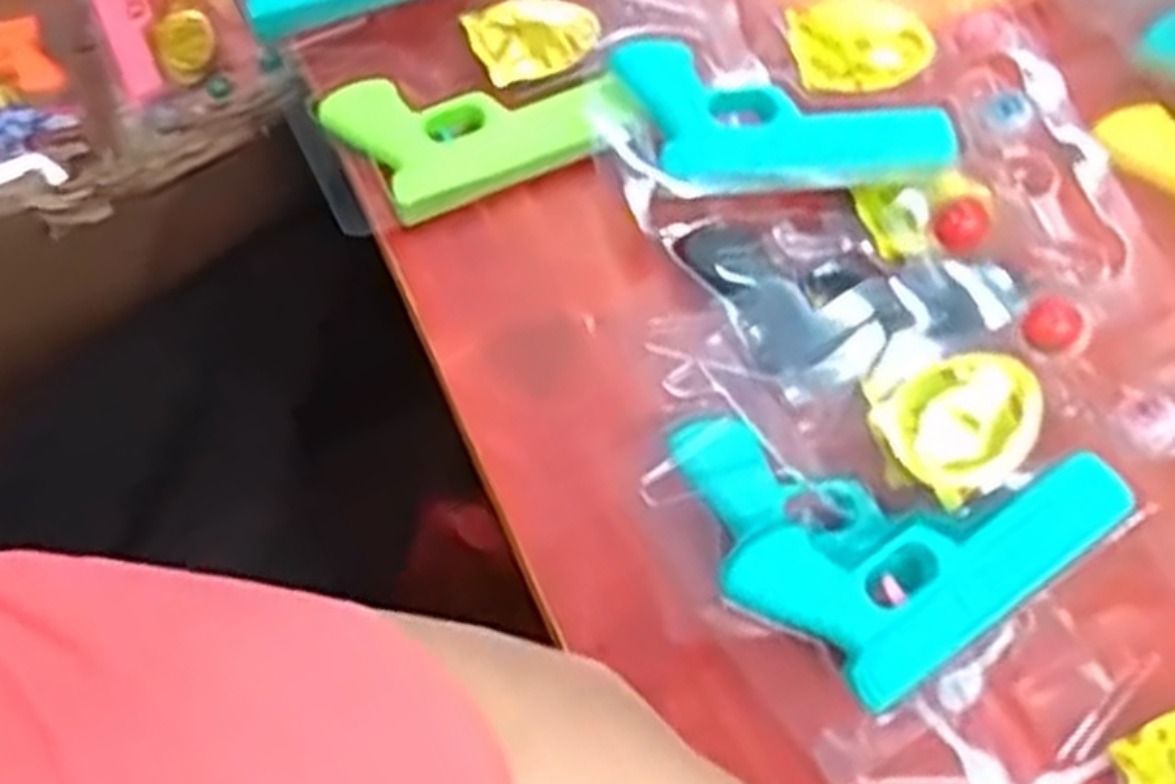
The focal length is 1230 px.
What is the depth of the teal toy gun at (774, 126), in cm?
45.0
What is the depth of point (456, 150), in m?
0.453
